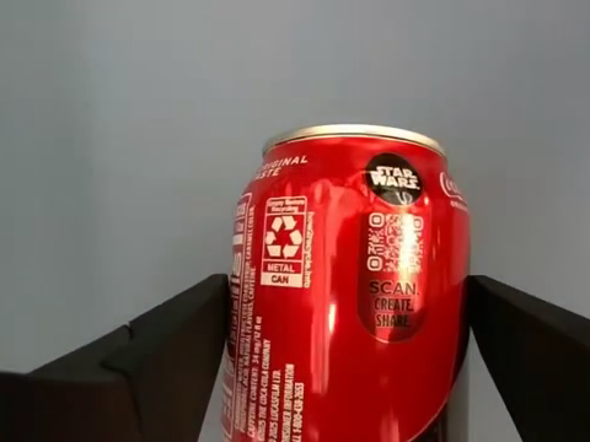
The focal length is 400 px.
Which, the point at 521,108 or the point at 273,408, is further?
the point at 521,108

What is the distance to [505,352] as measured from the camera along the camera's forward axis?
86mm

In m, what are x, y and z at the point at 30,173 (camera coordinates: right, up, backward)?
(-0.102, 0.018, -0.157)

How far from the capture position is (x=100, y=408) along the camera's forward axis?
0.05 m

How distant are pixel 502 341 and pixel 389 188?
0.143 ft

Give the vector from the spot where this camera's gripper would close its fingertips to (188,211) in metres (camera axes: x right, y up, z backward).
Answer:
(-0.056, 0.024, -0.048)

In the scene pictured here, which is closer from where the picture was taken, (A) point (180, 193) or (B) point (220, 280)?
(B) point (220, 280)

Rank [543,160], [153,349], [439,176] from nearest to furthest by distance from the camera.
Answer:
[153,349] < [439,176] < [543,160]

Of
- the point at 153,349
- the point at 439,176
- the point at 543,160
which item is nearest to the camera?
the point at 153,349

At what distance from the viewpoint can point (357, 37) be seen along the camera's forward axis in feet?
0.52

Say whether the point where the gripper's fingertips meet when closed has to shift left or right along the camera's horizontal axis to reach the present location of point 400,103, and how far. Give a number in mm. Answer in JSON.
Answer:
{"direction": "right", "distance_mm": 27}

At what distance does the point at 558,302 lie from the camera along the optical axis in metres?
0.15

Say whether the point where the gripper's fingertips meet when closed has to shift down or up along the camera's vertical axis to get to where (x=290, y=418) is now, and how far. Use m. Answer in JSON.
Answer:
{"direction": "down", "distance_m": 0.021}

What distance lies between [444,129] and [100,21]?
142 mm

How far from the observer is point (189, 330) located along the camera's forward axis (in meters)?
0.08

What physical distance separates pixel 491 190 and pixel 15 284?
190 millimetres

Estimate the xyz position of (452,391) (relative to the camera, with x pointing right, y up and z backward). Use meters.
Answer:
(0.036, -0.039, -0.088)

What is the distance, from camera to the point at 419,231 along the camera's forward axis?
0.09 m

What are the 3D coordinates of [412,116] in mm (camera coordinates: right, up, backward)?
(47, 42, -157)

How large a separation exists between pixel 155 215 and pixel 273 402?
3.81 inches

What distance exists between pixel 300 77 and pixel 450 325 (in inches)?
4.37

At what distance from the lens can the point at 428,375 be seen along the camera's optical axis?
0.275 feet

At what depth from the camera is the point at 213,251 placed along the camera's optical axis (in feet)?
0.51

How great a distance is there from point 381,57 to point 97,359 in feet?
0.47

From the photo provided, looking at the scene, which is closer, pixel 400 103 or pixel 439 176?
pixel 439 176

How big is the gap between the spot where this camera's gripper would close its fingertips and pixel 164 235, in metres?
0.08

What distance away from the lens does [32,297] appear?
0.512 ft
